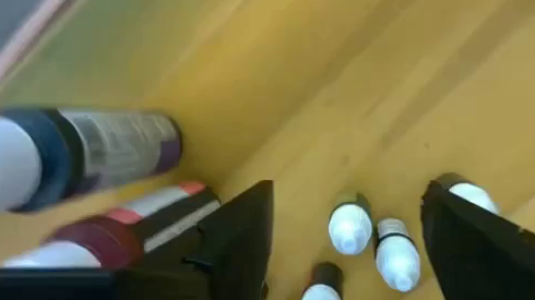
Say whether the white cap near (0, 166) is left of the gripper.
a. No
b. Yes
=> b.
